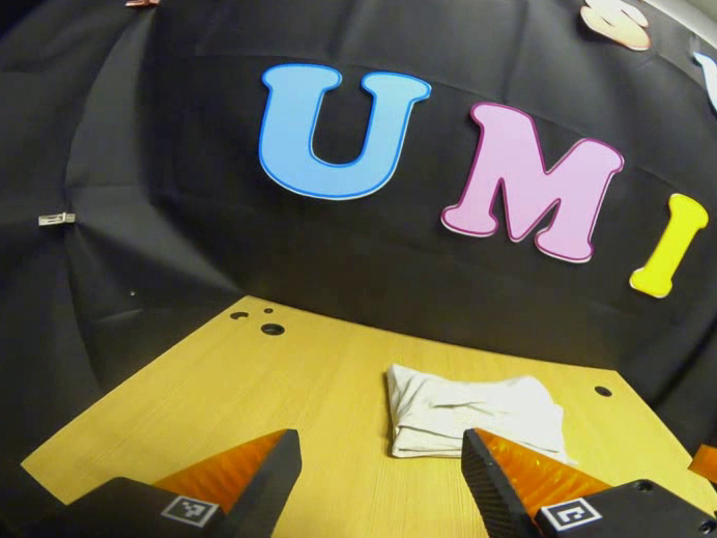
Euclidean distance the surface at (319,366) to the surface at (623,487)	60.7 cm
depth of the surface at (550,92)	49.4 cm
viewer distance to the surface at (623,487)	5.5 cm
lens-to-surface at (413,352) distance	71.9 cm
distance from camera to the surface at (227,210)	71.2 cm
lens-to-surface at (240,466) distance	10.2 cm
